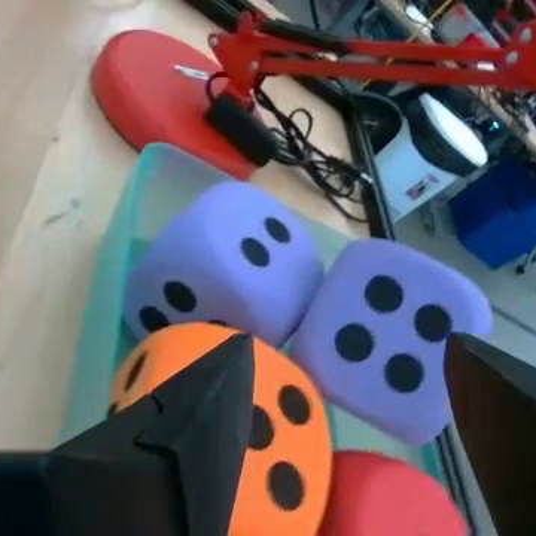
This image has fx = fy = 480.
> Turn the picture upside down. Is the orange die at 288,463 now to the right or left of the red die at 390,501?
right
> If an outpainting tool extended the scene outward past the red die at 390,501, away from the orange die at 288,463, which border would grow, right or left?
right
